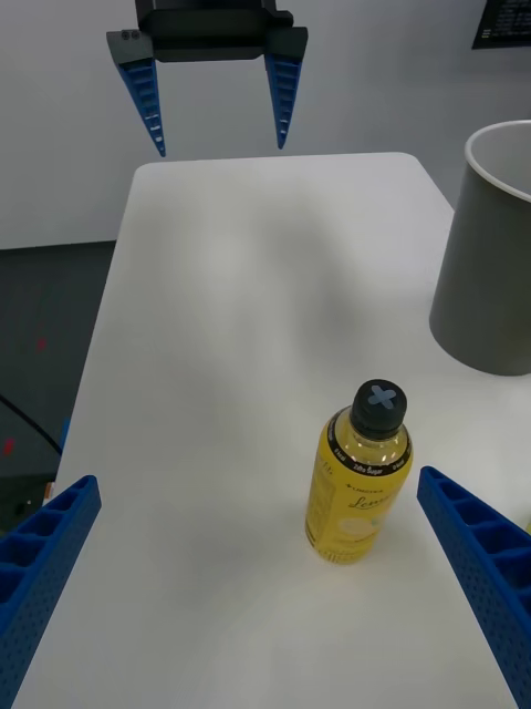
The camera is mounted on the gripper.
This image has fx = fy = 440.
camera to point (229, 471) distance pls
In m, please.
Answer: 0.447 m.
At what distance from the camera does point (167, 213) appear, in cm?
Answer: 78.5 cm.
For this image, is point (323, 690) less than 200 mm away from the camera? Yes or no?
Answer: No.
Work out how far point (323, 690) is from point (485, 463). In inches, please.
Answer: 10.6 in.
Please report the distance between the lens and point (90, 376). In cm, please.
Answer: 52.5 cm.
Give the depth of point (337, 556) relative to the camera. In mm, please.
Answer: 370 mm.
